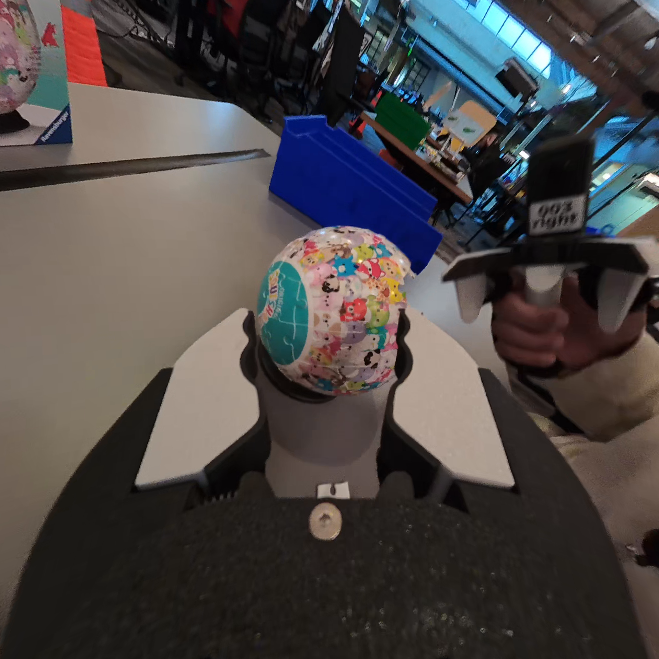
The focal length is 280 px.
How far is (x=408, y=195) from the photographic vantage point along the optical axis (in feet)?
1.88

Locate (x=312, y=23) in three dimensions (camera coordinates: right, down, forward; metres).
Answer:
(-0.155, -2.841, 2.567)

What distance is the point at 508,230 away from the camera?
4.29 metres

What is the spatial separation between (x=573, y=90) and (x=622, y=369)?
7.54m

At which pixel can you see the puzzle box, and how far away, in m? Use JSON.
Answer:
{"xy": [32, 71], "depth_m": 0.232}

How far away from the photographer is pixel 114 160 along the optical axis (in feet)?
1.00

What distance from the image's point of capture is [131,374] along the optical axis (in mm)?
183

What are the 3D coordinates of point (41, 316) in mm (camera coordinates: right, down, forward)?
(-185, -8, 178)

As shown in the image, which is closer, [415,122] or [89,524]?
[89,524]

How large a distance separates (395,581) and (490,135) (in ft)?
12.90

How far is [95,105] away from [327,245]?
1.382ft

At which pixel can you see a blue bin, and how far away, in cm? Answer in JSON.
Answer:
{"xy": [349, 185], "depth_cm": 40.6}

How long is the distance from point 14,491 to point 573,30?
7.86 m

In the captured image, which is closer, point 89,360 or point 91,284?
point 89,360

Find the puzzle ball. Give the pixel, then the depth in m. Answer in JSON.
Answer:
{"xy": [342, 307], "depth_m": 0.157}

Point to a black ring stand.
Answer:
[296,390]

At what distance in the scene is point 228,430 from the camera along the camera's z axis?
0.07m

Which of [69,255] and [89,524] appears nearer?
[89,524]

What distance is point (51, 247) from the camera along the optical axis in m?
0.21

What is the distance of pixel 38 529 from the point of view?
0.12 m

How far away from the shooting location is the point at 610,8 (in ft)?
13.48
